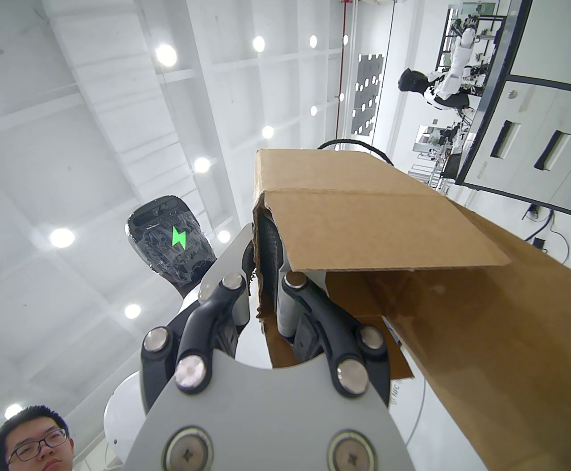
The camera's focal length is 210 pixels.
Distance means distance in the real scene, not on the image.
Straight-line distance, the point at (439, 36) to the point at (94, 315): 9.3 m.
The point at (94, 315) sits 3.2 m from the camera.
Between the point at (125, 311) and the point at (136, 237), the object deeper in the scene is the point at (125, 311).
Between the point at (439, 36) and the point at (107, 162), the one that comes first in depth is the point at (107, 162).
